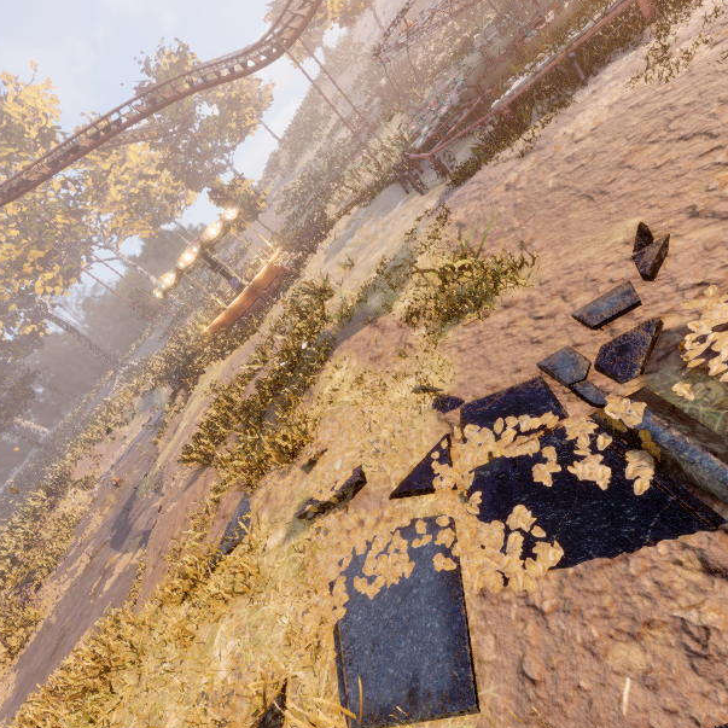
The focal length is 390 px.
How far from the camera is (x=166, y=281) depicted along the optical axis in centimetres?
2294

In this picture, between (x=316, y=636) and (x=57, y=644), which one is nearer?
(x=316, y=636)

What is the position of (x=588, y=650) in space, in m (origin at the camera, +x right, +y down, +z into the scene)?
(1.49, 1.90, 2.59)

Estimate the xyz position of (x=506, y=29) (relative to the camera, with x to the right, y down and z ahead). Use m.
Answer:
(8.30, -19.48, 21.87)

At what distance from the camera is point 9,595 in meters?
19.3

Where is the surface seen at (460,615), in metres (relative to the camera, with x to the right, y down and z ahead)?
(0.82, 2.13, 3.32)

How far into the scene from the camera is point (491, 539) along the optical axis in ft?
11.4

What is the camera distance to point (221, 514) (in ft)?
25.3

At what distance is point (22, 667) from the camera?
12450 millimetres

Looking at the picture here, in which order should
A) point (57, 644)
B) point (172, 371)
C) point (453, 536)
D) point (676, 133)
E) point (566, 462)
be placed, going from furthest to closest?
point (172, 371) > point (57, 644) > point (676, 133) > point (453, 536) > point (566, 462)

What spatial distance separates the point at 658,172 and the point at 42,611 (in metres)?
22.0

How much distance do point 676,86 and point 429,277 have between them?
4.79 m

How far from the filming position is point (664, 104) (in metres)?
5.52

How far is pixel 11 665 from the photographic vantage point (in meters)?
13.4

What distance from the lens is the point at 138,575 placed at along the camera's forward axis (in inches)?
393

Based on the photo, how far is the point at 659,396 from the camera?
10.3 feet

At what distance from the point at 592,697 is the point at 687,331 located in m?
3.01

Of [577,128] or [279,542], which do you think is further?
[577,128]

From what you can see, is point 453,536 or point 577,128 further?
point 577,128

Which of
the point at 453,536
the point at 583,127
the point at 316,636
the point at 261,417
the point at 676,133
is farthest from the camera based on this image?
the point at 261,417

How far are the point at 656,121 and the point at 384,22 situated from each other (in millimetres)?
66355

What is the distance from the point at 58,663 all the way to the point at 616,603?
13.8m

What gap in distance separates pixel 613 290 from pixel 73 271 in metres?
65.5
